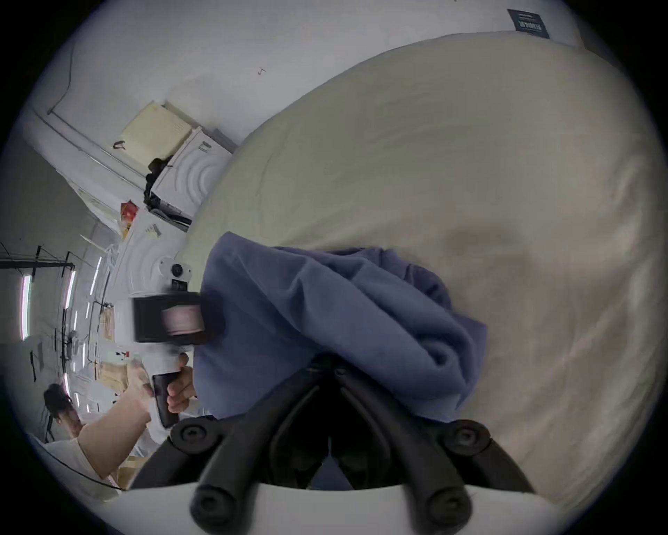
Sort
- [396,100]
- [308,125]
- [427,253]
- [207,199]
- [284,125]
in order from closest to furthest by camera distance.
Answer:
[427,253]
[396,100]
[308,125]
[284,125]
[207,199]

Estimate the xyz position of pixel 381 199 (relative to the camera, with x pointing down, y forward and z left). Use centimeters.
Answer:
(-5.4, 14.9, -3.8)

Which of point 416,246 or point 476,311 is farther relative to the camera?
point 416,246

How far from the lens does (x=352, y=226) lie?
156 millimetres

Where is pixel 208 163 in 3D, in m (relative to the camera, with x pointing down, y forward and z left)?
(-0.692, 1.017, 0.833)

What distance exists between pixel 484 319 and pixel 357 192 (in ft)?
0.463

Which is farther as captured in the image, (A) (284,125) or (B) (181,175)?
(B) (181,175)

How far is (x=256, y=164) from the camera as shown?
45.9 centimetres

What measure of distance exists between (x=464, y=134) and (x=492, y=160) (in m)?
0.043

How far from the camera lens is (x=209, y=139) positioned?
998mm

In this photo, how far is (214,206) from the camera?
58.4 centimetres

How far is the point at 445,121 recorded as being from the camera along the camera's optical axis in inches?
5.46

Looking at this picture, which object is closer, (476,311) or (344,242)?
(476,311)

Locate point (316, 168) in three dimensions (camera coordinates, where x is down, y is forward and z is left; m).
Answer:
(-0.128, 0.234, 0.023)

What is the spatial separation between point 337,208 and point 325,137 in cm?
17.4

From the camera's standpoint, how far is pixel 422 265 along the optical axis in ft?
0.366

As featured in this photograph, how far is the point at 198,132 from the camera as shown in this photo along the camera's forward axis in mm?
926

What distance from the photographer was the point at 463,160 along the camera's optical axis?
0.378ft

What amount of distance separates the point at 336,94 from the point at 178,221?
113.8 centimetres

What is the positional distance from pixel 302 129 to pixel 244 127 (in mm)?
1090

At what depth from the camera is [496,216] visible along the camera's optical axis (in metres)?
0.090

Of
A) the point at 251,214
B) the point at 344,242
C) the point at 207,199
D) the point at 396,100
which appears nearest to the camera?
the point at 344,242

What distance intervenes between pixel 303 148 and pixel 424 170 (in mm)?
236
